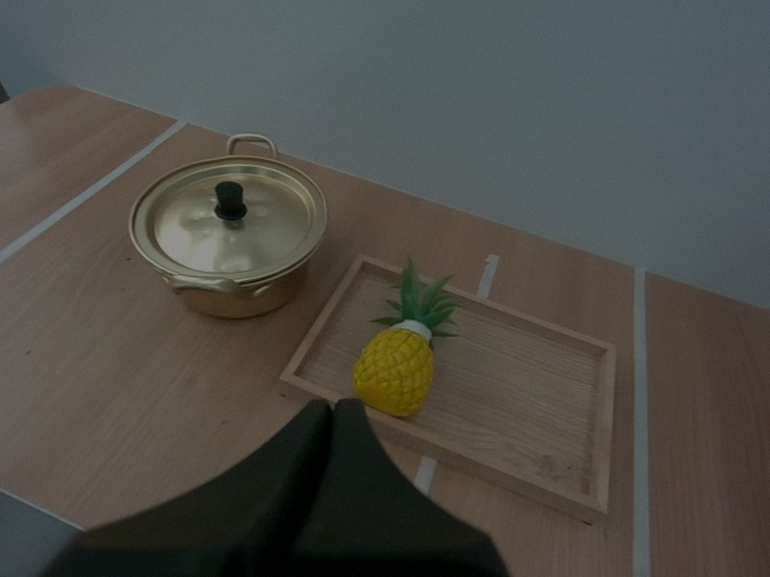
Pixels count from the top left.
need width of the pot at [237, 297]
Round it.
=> Maybe 17 cm.
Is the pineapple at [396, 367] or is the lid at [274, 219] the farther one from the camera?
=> The lid.
